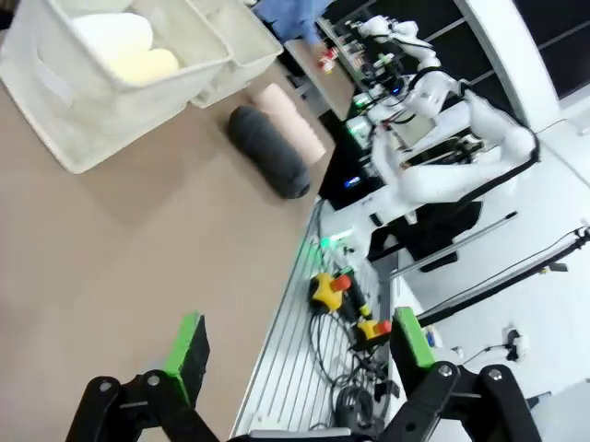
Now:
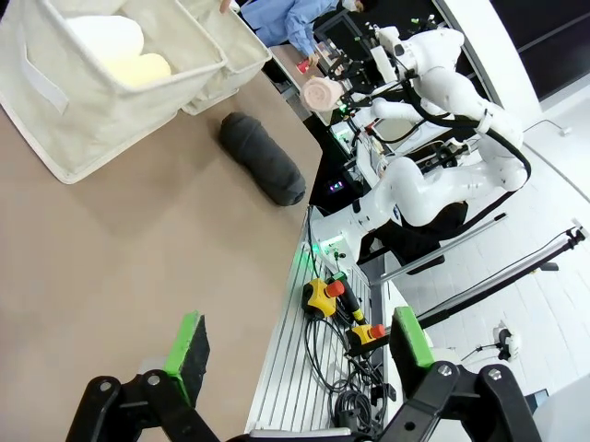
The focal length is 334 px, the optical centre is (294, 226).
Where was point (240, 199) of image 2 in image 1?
[245, 191]
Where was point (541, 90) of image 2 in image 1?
[561, 88]
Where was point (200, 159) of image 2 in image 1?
[207, 152]
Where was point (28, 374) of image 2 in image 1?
[29, 351]
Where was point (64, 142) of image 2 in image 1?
[71, 134]
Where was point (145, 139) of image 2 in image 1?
[152, 132]
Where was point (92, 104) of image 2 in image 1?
[97, 99]
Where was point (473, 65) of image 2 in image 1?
[492, 61]
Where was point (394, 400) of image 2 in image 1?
[397, 397]
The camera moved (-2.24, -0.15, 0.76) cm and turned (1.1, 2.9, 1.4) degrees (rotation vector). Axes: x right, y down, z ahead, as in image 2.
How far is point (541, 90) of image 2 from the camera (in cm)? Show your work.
Match in image 1: (561, 88)
Lens distortion: too large to triangulate
Depth by eye ≈ 318.3 cm
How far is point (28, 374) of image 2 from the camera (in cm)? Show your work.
Match in image 1: (29, 351)
Lens distortion: too large to triangulate
Depth by eye ≈ 18.7 cm
